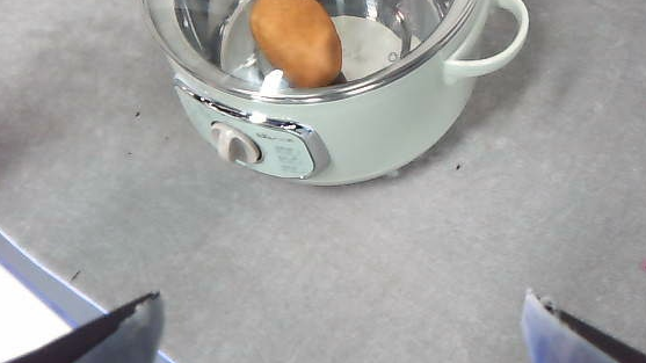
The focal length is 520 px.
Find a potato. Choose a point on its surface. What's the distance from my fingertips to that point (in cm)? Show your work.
Where the fingertips would meet: pixel (354, 306), depth ≈ 13.4 cm
Potato: pixel (292, 28), depth ≈ 37.3 cm
Ahead = object depth − fingertip depth = 37.3 − 13.4 = 23.9 cm
Right of the fingertips ≈ -4.4 cm
Down from the fingertips ≈ -15.2 cm
Straight-line distance = √(ahead² + right² + down²) = √(23.9² + (-4.4)² + (-15.2)²) = 28.7 cm
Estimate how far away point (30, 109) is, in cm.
51.1
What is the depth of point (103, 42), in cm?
53.6
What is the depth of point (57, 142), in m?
0.49
